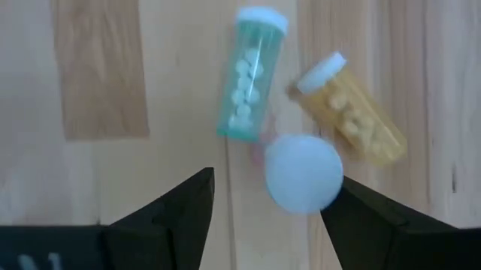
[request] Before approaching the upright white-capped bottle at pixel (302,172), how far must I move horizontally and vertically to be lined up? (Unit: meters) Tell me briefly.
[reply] About 0.009 m right and 0.017 m up.
